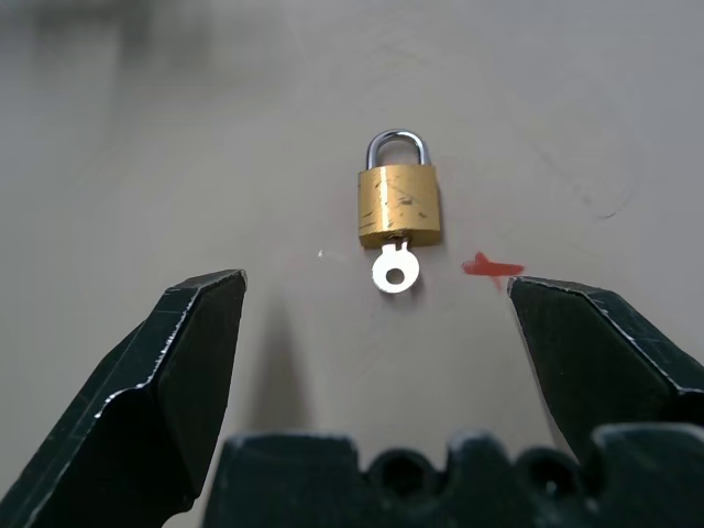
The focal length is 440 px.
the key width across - 13 millimeters
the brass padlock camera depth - 122 millimeters
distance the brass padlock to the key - 18 millimeters
